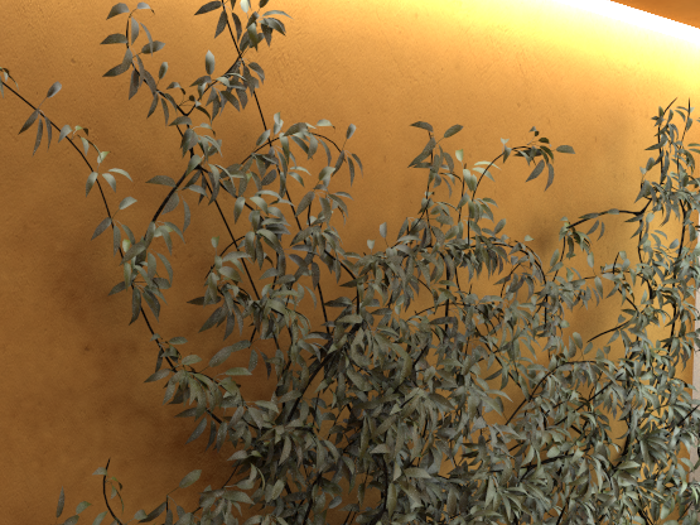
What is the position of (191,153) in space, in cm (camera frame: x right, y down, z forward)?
(-40, -28, 282)

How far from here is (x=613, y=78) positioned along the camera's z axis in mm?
4216

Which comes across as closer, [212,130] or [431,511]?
[212,130]

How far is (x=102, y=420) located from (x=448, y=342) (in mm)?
1058

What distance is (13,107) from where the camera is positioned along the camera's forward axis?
2.70 m

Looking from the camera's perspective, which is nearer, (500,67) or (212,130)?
(212,130)

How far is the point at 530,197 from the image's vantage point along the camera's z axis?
391 centimetres

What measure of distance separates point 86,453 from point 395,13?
1659 mm

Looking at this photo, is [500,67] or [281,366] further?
[500,67]

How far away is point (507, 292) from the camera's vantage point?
3.36 meters

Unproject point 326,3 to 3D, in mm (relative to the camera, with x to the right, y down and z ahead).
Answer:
(-73, -762, 3343)

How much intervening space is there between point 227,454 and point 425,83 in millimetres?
1345

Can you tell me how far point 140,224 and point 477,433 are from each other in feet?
4.69

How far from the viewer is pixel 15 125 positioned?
270 centimetres

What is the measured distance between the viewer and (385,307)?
3.47m

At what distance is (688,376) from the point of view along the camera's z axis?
14.8 ft

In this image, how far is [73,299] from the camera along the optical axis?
110 inches

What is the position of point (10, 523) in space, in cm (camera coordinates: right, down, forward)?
(-83, 64, 267)

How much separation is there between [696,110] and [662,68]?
0.26m

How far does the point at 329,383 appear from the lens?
3068mm

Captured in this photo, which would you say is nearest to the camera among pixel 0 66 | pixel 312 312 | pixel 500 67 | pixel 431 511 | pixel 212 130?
pixel 0 66

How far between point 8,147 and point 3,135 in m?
0.03

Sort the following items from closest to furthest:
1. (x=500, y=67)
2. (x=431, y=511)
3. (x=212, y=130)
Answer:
(x=212, y=130), (x=431, y=511), (x=500, y=67)
